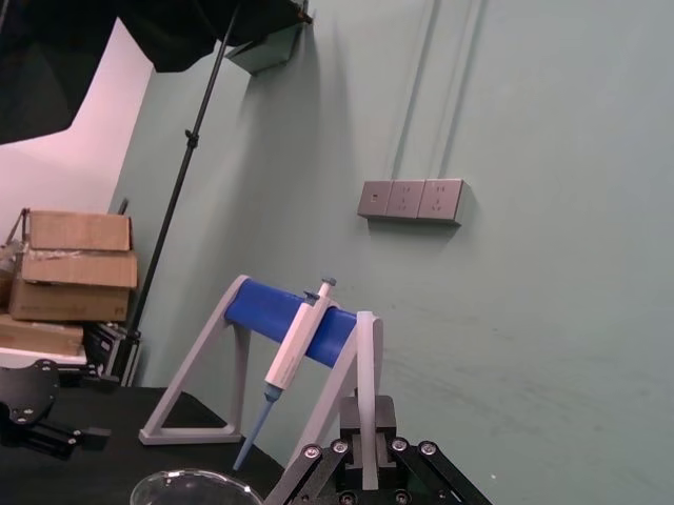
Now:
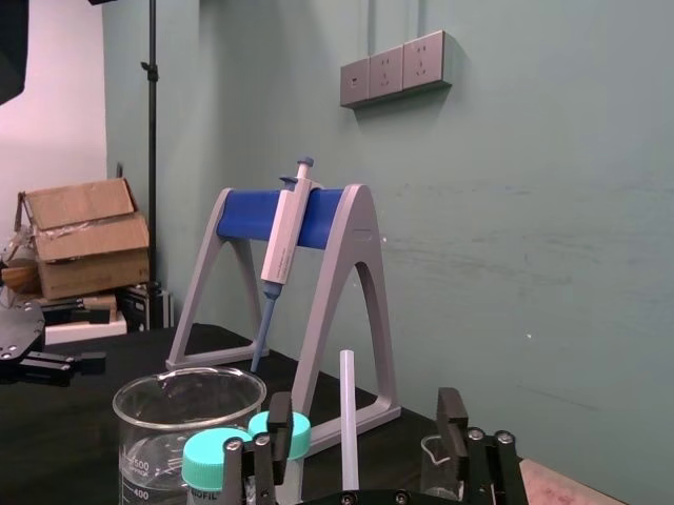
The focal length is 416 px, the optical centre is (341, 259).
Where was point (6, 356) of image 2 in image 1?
[21, 419]
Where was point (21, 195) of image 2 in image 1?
[25, 211]
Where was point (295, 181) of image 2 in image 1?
[316, 297]
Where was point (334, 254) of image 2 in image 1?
[340, 376]
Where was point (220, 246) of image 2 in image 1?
[224, 328]
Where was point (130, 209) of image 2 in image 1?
[125, 248]
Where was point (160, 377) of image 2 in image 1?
[168, 474]
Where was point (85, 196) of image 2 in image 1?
[87, 225]
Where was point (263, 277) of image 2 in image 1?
[268, 379]
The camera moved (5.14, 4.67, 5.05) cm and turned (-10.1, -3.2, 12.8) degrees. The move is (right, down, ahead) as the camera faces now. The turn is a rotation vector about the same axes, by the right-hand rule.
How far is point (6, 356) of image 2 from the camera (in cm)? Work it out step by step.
In image 1: (21, 419)
Lens distortion: small
With the camera's turn undone = (21, 419) rotated by (10.1, 3.2, -12.8) degrees = (105, 393)
Disparity in x = 105 - 6 = 99 px
Pixels from centre = 105 - 341 = -236 px
Depth = (focal length * move right - pixels from centre * move ahead) / disparity = (416 * 5.14 - (-236) * 5.05) / 99 = (2138.24 - (-1191.8)) / 99 = 3330.04 / 99 = 33.6 cm
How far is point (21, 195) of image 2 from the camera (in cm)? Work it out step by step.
In image 1: (25, 211)
Lens distortion: small
With the camera's turn undone = (25, 211) rotated by (10.1, 3.2, -12.8) degrees = (43, 207)
Disparity in x = 43 - 21 = 22 px
Pixels from centre = 43 - 341 = -298 px
Depth = (focal length * move right - pixels from centre * move ahead) / disparity = (416 * 5.14 - (-298) * 5.05) / 22 = (2138.24 - (-1504.9)) / 22 = 3643.14 / 22 = 165.6 cm
